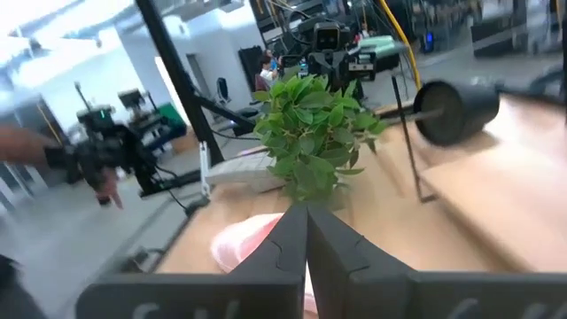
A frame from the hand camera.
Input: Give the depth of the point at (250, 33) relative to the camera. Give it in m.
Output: 5.25 m from the camera.
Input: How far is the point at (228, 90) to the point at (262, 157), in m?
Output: Approximately 5.10 m.
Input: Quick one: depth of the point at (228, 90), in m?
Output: That's 5.46 m.
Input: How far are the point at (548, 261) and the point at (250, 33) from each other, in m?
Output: It comes to 5.65 m.
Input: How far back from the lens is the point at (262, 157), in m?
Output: Approximately 0.64 m.
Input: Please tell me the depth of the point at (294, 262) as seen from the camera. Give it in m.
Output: The point at (294, 262) sits about 0.06 m away.
